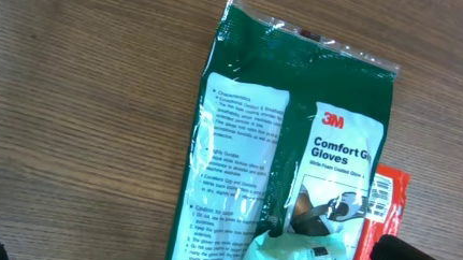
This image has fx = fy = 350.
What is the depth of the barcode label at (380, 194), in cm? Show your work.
Real size ≈ 3.0 cm
Edge pixels: (376, 220), (383, 177)
Apparent size = √((383 − 376)² + (220 − 177)²) = 44 px
Depth = focal length × real size ÷ apparent size = 350 × 3.0 ÷ 44 = 23.9 cm
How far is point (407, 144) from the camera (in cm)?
25.4
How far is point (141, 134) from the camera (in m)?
0.20
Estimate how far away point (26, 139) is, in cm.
18.6
